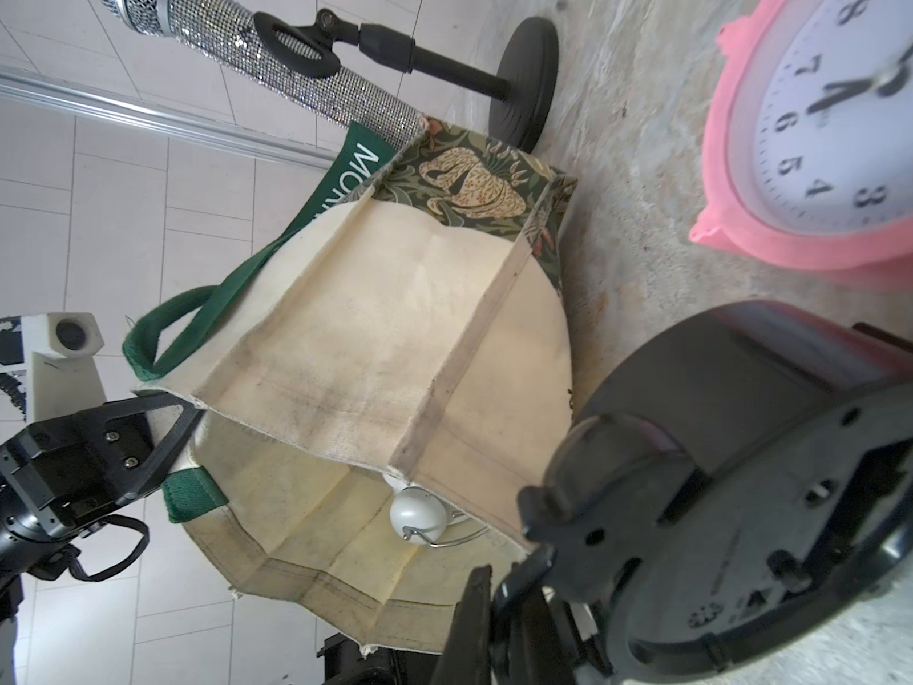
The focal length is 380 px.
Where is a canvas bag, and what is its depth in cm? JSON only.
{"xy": [386, 355], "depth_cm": 19.2}
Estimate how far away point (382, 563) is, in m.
0.316
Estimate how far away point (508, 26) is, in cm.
42.0
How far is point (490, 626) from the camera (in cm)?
7.8
